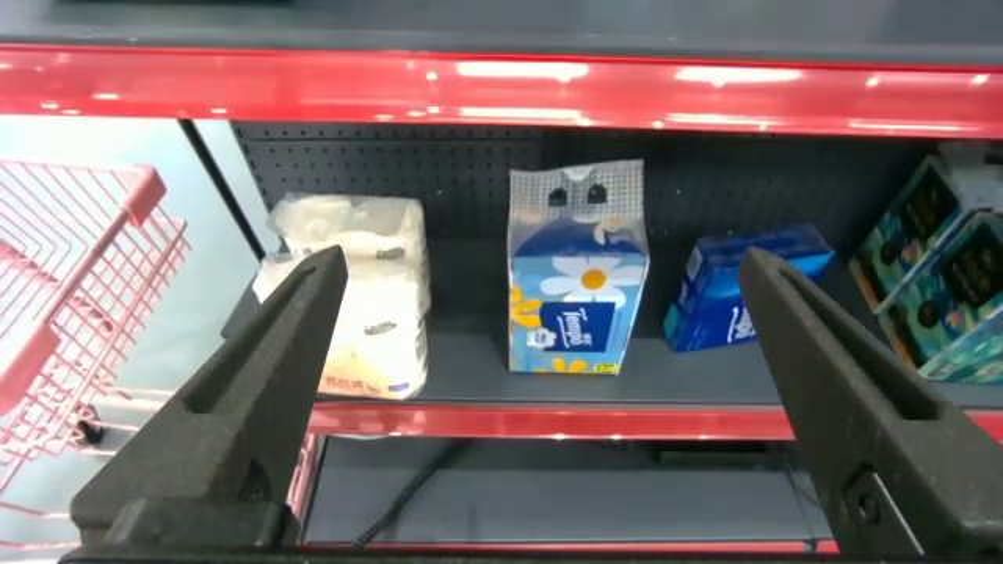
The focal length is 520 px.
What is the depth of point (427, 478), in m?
0.944
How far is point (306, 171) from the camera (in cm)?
71.1
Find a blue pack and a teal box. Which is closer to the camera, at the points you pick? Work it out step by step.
Blue pack: at (709, 321), depth ~ 61.4 cm
Teal box: at (575, 204), depth ~ 50.6 cm
Comparison: 50.6 < 61.4
Closer: teal box
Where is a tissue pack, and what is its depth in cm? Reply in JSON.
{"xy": [952, 188], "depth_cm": 58.1}
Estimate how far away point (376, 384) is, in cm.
58.6
